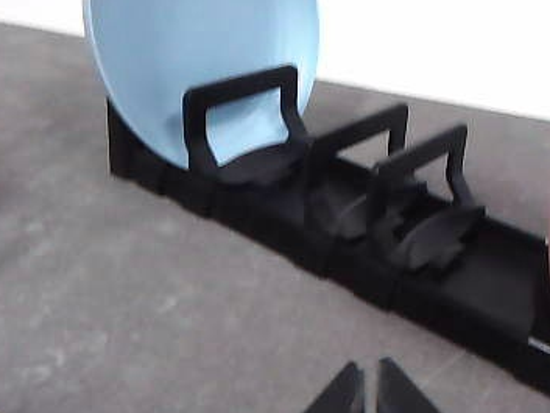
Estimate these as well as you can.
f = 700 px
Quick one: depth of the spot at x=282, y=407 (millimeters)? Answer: I'd say 317 millimeters.
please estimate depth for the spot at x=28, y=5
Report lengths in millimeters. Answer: Somewhere near 817 millimeters.
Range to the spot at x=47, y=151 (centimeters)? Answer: Somewhere near 54.0 centimeters.
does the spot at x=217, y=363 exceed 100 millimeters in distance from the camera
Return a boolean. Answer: true
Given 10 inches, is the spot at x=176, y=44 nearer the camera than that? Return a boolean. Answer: false
